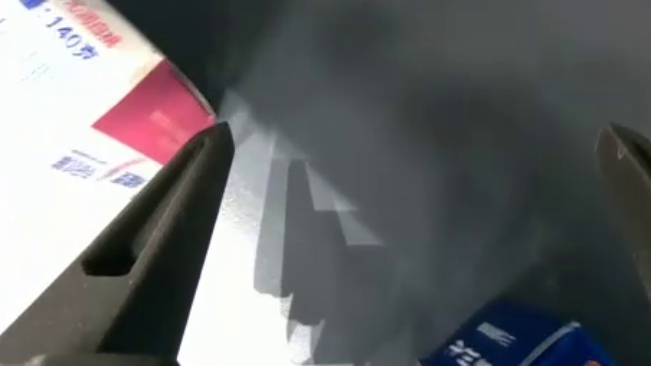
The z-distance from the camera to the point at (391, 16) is 19.6 centimeters.
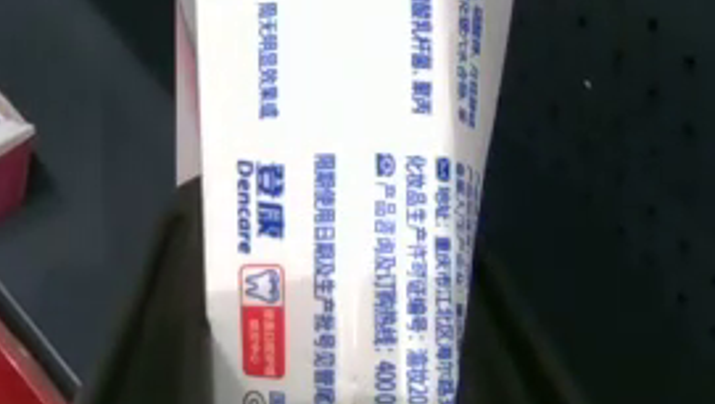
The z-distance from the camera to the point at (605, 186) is 50.4 centimeters.
